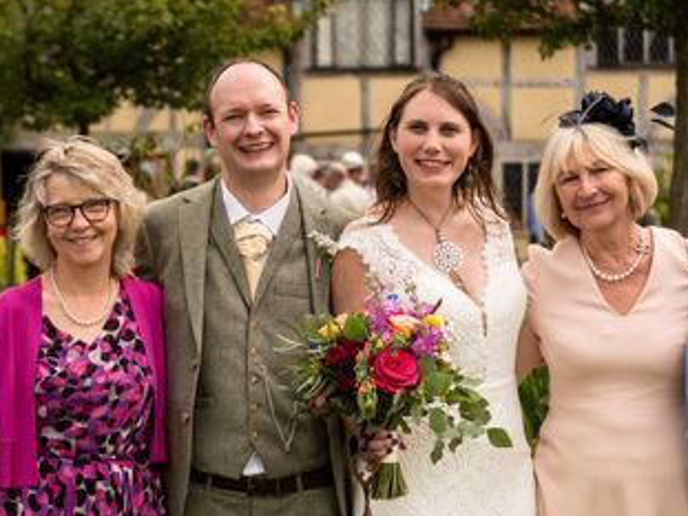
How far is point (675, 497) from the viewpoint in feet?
15.7

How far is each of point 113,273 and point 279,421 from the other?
64 centimetres

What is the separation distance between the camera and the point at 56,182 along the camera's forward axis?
4505 millimetres

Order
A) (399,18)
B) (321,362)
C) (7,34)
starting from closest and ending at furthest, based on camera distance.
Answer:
(321,362)
(7,34)
(399,18)

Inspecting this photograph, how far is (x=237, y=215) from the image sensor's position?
4.91m

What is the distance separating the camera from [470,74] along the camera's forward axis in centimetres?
2662

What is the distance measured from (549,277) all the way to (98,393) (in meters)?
1.43

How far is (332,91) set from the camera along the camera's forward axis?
26835 millimetres

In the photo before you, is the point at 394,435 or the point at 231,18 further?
the point at 231,18

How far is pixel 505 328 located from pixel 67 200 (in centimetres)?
136

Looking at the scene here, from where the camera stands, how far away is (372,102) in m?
26.8

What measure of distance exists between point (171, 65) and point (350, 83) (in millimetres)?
5951

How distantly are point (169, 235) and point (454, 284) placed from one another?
0.86 metres

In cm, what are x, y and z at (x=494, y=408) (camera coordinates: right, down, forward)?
(44, 44, 488)

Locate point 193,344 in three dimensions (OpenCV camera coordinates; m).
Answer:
(-0.43, 0.25, 4.69)

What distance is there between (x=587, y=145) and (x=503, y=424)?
33.6 inches

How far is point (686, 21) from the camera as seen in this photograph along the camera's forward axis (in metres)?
15.6

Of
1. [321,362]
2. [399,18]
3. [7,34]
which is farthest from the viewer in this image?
[399,18]

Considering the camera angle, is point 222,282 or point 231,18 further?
point 231,18

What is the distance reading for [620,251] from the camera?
4.96 meters

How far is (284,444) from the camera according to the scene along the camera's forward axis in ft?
15.4

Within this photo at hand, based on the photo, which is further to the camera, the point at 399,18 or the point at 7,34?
the point at 399,18

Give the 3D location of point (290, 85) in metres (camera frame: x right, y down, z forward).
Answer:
(-0.87, -2.80, 26.83)
